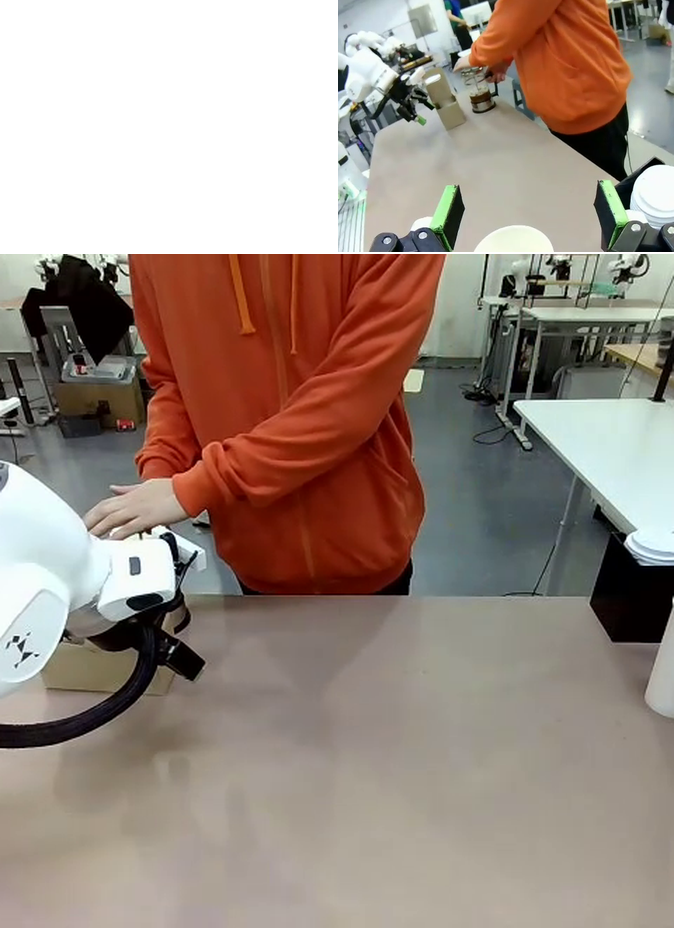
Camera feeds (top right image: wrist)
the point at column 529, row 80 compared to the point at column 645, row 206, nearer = point at column 645, row 206
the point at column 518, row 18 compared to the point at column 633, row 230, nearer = point at column 633, row 230
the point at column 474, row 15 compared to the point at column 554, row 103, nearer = point at column 554, row 103
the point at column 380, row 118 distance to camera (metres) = 2.187
